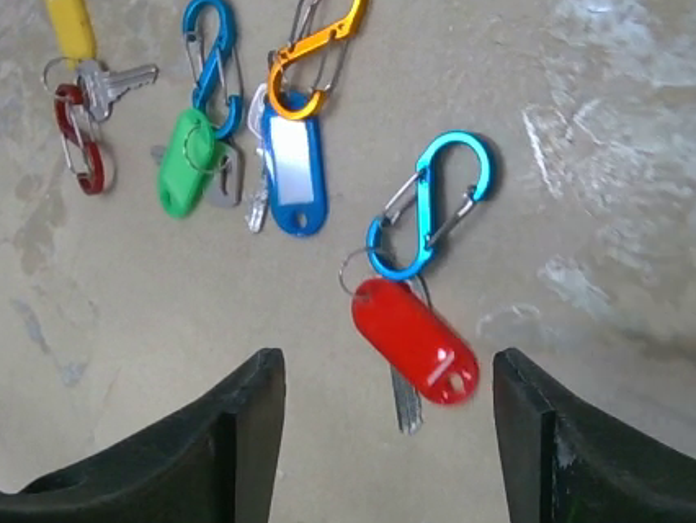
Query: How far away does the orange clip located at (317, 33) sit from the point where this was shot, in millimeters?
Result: 207 millimeters
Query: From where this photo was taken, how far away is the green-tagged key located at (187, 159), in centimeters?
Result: 24.5 centimeters
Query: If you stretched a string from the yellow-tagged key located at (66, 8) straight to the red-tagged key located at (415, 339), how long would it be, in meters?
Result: 0.218 meters
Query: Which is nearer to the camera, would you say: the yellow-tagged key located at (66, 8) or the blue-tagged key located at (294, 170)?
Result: the blue-tagged key
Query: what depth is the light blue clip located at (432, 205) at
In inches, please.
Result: 7.5 inches
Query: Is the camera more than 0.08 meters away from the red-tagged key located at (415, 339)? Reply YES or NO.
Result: YES
